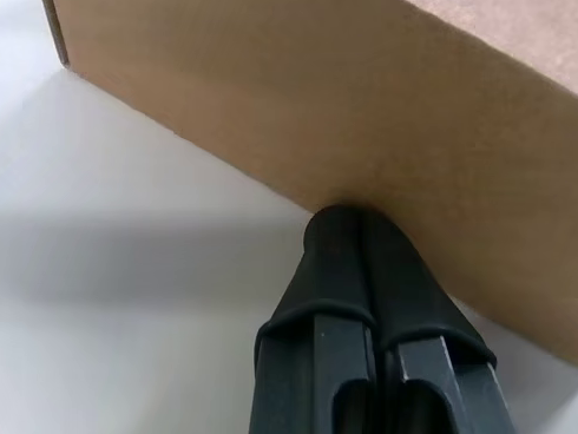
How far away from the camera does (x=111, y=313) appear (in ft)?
0.300

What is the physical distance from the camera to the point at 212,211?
0.101 metres

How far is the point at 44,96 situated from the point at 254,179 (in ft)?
0.174

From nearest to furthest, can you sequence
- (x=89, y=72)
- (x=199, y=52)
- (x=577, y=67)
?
(x=577, y=67)
(x=199, y=52)
(x=89, y=72)

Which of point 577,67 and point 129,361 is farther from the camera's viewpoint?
point 129,361

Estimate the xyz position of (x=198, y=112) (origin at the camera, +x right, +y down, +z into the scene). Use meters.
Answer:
(-0.019, -0.022, 0.100)

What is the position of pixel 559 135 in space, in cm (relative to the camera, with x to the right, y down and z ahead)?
(3.5, -1.1, 5.7)

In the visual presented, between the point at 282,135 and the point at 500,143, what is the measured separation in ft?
0.133

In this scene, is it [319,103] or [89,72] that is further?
[89,72]

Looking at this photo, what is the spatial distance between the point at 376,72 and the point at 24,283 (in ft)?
0.252

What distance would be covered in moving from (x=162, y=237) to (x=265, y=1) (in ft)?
0.174

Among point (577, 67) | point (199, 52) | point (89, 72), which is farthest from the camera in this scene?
point (89, 72)

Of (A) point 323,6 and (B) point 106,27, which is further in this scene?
(B) point 106,27

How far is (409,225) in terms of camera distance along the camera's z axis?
0.087m

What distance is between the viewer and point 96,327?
90mm

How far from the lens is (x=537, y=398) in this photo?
9.4 centimetres

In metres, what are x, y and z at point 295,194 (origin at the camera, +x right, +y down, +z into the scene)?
(0.002, -0.005, 0.101)

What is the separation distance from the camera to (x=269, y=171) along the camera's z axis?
101mm

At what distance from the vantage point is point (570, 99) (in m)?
0.054

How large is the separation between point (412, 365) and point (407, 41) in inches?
1.61

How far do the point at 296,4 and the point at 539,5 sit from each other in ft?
0.110

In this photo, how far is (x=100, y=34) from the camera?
0.097 m

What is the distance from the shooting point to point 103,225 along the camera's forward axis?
3.88 inches
